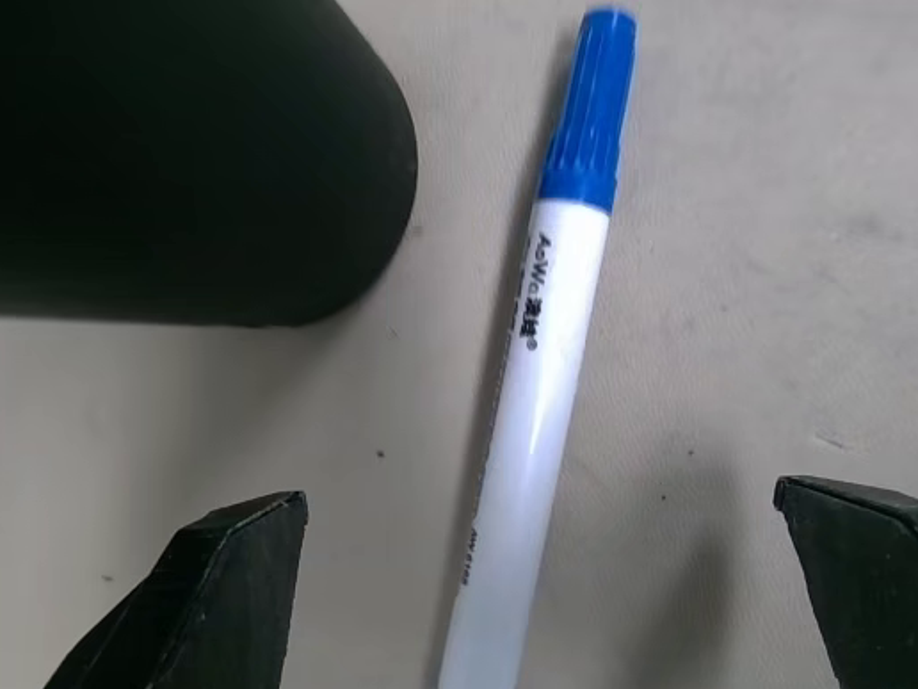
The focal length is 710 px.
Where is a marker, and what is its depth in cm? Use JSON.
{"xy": [580, 171], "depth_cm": 11.2}
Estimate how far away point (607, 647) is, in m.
0.129
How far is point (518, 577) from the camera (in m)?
0.120
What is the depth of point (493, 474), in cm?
12.0
